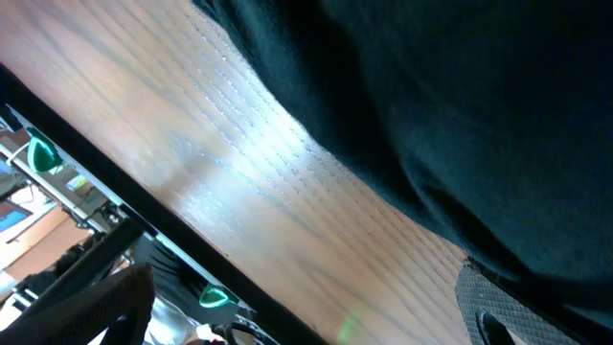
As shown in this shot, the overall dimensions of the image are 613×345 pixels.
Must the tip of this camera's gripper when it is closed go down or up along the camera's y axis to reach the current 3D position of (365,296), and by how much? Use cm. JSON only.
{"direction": "down", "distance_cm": 3.3}

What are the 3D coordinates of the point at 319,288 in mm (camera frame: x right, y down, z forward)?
(10, 78, 205)

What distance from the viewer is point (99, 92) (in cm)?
17.2

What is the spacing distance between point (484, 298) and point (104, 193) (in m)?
0.348

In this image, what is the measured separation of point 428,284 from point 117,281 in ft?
0.344

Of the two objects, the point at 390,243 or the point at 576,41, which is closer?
the point at 576,41

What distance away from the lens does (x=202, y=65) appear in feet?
0.326

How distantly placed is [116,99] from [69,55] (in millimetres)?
30

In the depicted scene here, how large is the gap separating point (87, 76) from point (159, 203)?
0.159m

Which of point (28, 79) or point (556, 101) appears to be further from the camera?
point (28, 79)

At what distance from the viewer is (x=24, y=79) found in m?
0.250

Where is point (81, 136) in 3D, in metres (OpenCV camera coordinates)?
(-0.203, -0.032, 0.281)

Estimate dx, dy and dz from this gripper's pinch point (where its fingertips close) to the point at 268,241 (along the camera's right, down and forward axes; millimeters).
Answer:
(-21, 9, 98)

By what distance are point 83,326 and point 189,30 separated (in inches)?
3.13

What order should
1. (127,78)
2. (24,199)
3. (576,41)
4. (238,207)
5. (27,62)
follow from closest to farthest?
(576,41)
(127,78)
(238,207)
(27,62)
(24,199)

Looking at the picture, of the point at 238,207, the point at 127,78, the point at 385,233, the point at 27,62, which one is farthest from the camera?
the point at 27,62

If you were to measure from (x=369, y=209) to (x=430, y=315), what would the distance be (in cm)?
7.0

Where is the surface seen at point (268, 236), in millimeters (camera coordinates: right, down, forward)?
(-21, 39, 185)

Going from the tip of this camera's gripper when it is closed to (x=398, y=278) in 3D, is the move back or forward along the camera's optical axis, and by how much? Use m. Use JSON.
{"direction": "forward", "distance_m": 0.034}

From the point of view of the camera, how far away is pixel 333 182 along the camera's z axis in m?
0.105

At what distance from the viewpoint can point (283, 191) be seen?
0.428ft

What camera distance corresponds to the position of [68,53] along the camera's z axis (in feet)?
0.510

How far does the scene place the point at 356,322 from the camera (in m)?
0.211

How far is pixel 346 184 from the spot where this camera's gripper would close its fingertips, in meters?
0.034

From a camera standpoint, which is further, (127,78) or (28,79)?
(28,79)

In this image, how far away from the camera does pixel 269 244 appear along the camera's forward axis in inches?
7.73

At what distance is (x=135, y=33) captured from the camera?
0.353 feet
